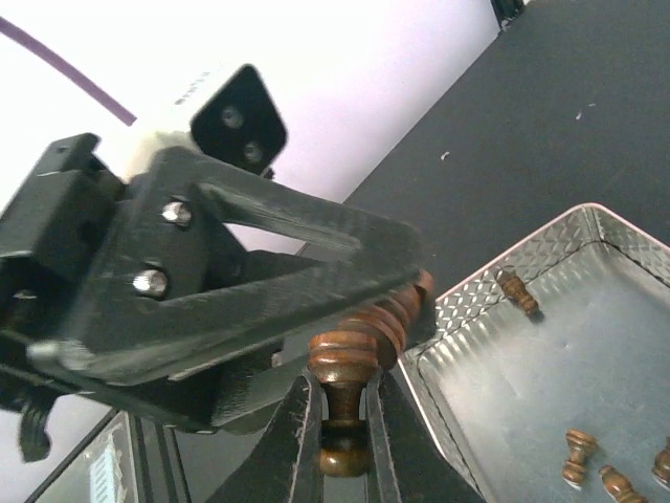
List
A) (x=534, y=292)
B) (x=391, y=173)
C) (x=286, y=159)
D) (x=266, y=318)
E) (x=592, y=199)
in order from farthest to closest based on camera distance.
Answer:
(x=286, y=159) > (x=391, y=173) > (x=592, y=199) > (x=534, y=292) > (x=266, y=318)

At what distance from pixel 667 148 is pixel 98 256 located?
39.7 cm

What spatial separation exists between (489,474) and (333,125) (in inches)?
17.47

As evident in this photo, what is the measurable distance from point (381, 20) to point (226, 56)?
0.213 meters

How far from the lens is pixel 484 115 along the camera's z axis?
473 mm

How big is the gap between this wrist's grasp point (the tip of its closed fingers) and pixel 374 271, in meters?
0.030

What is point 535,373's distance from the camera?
0.902ft

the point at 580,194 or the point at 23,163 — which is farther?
the point at 23,163

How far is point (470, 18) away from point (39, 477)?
88.5cm

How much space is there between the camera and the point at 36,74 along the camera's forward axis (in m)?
0.391

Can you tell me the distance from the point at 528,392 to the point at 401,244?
227 millimetres

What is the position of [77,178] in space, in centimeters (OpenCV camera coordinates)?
(-6.8, -2.0, 10.9)

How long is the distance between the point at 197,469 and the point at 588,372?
363mm

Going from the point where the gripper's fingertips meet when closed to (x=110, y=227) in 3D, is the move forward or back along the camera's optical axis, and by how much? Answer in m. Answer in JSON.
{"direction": "forward", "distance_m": 0.018}

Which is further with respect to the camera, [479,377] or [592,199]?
[592,199]

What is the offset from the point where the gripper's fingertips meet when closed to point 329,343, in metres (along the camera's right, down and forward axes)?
(-0.003, -0.012, 0.001)

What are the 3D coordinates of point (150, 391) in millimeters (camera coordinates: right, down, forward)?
(-49, 38, 111)

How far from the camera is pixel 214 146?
0.515 feet

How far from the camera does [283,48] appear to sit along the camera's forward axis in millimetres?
488

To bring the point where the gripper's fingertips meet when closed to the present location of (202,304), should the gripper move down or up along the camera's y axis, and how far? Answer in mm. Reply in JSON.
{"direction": "up", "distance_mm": 22}

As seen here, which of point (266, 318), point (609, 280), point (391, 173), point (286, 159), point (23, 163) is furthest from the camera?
point (286, 159)

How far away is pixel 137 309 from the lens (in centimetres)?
9.2

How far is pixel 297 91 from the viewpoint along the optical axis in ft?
1.696

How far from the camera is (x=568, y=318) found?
0.929 feet

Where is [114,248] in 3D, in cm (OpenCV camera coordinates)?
(-5.3, -0.1, 10.0)

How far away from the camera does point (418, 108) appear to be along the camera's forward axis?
0.608 m

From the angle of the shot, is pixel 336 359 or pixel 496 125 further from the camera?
pixel 496 125
